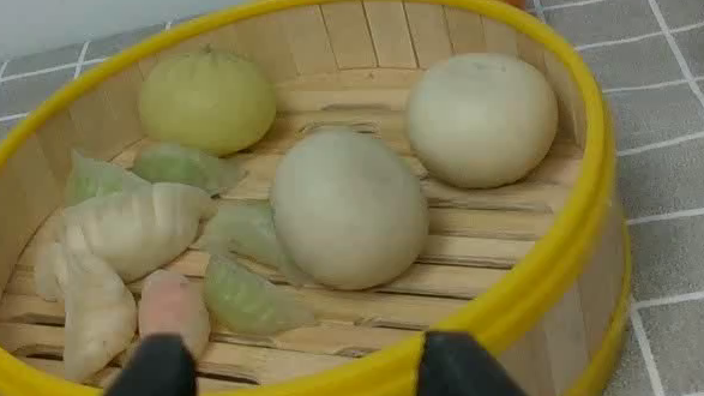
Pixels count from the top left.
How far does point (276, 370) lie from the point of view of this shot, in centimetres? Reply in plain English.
The camera sees point (276, 370) at a depth of 31.3 centimetres.
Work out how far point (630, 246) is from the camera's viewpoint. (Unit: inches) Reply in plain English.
The distance from the camera to point (630, 246) is 13.5 inches.
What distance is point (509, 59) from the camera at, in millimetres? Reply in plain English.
Point (509, 59) appears at a camera distance of 362 millimetres.
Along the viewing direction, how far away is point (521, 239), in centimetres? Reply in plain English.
The distance from the camera to point (521, 239) is 34.1 centimetres.
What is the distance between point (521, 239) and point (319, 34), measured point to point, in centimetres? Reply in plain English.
The Euclidean distance from point (521, 239) to point (319, 34) measures 13.4 centimetres.
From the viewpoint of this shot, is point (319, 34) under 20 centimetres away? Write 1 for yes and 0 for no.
0
